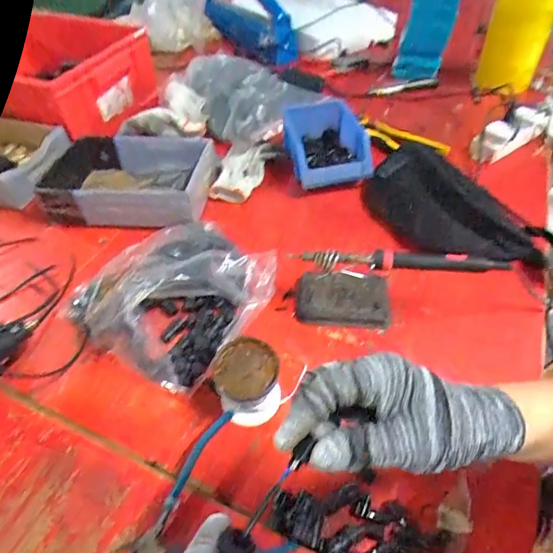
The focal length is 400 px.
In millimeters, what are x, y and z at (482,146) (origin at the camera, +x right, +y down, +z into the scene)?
(368, -233, 717)

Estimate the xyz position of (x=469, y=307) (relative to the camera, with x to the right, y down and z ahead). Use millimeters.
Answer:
(247, 40, 516)

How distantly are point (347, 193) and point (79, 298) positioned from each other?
442 millimetres

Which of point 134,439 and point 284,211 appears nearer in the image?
point 134,439

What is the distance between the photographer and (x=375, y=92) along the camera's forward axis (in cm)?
93.2

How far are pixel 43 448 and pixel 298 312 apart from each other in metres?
0.318

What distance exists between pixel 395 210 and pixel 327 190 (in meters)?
0.116

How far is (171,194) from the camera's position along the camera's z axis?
58.7 cm

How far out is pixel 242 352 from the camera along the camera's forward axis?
416 millimetres

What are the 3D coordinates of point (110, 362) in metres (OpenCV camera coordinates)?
(-0.200, 0.104, 0.485)

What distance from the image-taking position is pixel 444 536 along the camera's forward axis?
36.4cm

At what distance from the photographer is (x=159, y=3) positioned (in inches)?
41.92

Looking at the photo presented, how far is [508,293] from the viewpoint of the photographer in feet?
1.712

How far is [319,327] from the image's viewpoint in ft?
1.678

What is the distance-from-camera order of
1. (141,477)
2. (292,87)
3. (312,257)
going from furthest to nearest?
(292,87)
(312,257)
(141,477)

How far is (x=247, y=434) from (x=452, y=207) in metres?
0.413

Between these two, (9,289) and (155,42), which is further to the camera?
(155,42)

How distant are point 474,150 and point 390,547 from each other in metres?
0.646

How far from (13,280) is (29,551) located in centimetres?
37.6

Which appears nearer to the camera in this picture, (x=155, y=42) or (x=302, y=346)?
(x=302, y=346)

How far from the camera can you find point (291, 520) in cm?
35.1

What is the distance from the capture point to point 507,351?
493mm

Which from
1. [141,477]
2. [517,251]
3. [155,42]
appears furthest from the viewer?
[155,42]
